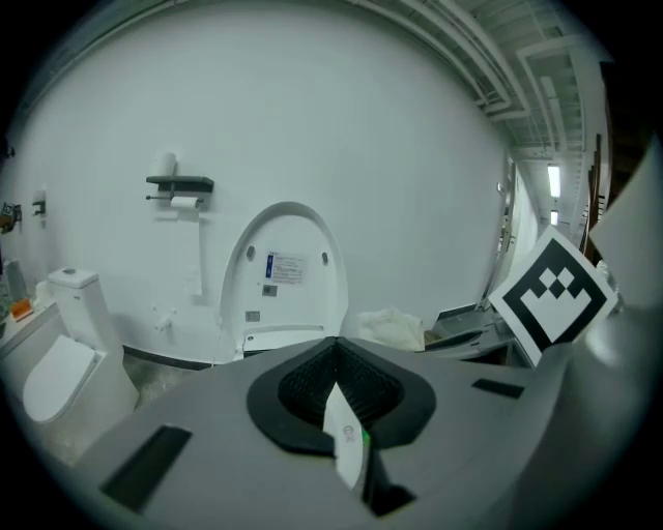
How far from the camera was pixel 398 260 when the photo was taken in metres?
0.90

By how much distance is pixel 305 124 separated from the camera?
54.5 centimetres

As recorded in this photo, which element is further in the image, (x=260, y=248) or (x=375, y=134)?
(x=375, y=134)

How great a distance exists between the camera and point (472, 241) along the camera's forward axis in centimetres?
113.4

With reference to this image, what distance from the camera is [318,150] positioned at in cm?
59.9

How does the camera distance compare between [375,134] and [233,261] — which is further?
[375,134]

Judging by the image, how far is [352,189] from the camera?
697 millimetres

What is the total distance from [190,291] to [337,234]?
0.73 meters

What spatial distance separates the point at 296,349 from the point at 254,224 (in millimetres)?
476

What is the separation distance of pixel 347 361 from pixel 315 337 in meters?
0.54

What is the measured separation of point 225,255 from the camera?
0.61 metres

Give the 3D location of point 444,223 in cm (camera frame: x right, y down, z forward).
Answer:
(80.0, -29.4, 94.8)

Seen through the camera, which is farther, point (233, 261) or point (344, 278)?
point (344, 278)

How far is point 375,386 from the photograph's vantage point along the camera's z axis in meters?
0.07

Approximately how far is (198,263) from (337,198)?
0.67 meters

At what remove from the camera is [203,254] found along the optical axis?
576 mm

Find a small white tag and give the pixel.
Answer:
(347, 442)

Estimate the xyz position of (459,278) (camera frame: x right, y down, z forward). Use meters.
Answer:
(1.170, 0.134, 1.200)
